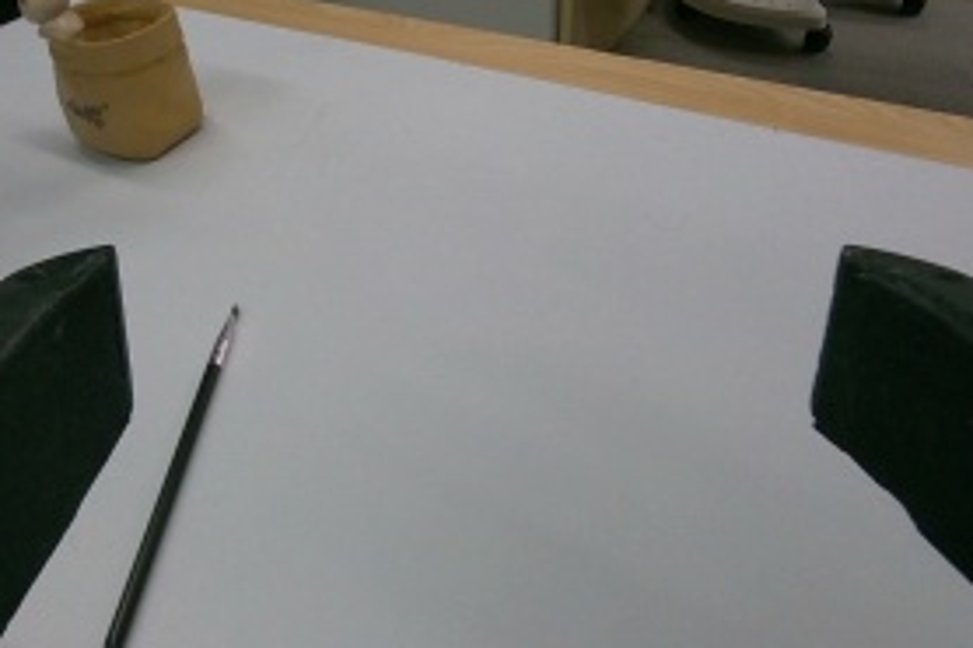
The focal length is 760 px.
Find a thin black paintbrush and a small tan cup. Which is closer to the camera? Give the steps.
Thin black paintbrush: pixel (229, 327), depth ~ 32.7 cm
Small tan cup: pixel (127, 82), depth ~ 42.1 cm
Depths: 32.7 < 42.1
Closer to the camera: thin black paintbrush
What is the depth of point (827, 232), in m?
0.347
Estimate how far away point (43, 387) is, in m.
0.070
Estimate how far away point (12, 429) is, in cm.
6.6
